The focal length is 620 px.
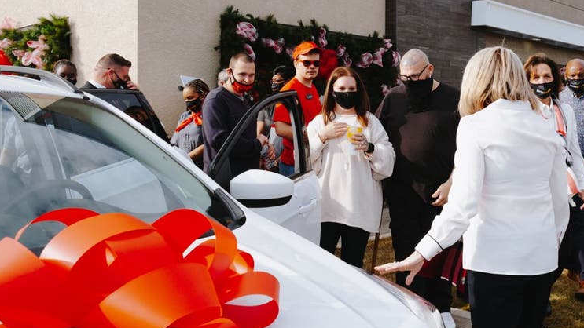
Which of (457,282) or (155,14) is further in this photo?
(155,14)

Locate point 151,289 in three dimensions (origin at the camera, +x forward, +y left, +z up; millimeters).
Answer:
(1263, 280, -251)

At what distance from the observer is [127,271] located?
4.38 ft

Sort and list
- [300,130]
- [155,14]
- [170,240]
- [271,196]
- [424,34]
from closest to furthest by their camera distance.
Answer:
[170,240] < [271,196] < [300,130] < [155,14] < [424,34]

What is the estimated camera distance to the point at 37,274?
1.26 meters

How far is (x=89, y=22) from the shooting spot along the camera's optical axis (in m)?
8.62

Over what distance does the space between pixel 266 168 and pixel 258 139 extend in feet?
2.22

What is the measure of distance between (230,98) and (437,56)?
8.67 metres

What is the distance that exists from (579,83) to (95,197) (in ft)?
16.9

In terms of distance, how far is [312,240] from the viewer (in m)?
3.68

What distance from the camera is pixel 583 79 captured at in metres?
5.87

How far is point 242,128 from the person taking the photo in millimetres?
3112

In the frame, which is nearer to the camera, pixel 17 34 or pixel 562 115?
pixel 562 115

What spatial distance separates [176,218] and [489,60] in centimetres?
168

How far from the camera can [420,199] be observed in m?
4.41

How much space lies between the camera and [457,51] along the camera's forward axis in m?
12.7

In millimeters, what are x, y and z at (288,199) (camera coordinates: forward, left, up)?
(2745, 13, -157)

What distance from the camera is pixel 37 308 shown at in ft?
4.09

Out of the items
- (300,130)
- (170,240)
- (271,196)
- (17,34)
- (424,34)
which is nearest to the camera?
(170,240)

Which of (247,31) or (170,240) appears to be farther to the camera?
(247,31)

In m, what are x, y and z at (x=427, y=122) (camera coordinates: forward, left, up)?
(4.32, -0.94, 0.29)

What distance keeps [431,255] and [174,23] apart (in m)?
6.54

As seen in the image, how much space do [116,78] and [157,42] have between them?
283 cm
